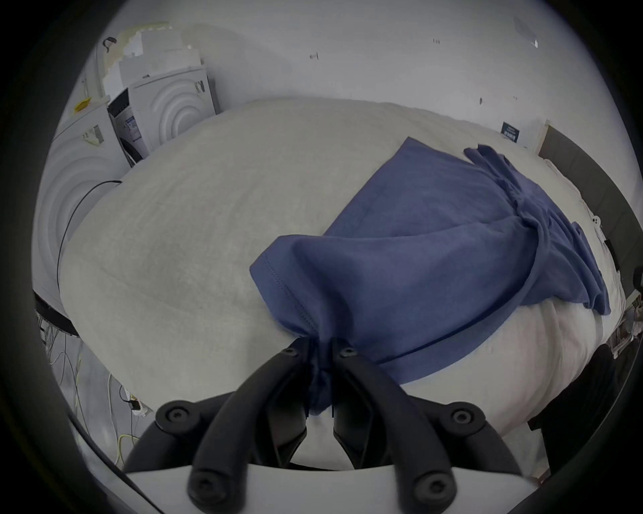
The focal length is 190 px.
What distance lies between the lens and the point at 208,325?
115 millimetres

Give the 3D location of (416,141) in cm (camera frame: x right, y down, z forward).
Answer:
(17.9, -22.2, 28.9)

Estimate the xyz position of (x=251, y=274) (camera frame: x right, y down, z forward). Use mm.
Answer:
(-51, 12, 131)

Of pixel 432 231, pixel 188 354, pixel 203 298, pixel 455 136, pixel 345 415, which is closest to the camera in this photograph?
pixel 345 415

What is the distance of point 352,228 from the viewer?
16.1cm

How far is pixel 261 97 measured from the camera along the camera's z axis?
829 millimetres

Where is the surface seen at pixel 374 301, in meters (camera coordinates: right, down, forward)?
(0.035, 0.029, 0.119)

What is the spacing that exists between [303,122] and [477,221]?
0.391 m

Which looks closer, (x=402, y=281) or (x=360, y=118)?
(x=402, y=281)

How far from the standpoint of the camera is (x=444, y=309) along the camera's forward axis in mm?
119

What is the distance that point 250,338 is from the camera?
11.1 cm

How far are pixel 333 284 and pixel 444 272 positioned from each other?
92mm

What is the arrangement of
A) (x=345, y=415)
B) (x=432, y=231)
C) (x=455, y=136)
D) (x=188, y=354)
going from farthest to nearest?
(x=455, y=136) > (x=432, y=231) > (x=188, y=354) > (x=345, y=415)

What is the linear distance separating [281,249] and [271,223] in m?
0.053

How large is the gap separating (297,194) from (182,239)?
13.2cm

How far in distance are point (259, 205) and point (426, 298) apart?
0.572ft

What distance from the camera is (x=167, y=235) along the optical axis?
16.9 centimetres

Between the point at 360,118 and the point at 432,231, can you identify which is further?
the point at 360,118

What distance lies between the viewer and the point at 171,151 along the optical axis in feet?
1.186

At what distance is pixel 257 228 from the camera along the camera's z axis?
6.54 inches

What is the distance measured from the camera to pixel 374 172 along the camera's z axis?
21.6cm

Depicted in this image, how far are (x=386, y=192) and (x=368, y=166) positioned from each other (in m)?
0.061

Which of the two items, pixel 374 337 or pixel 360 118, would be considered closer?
pixel 374 337
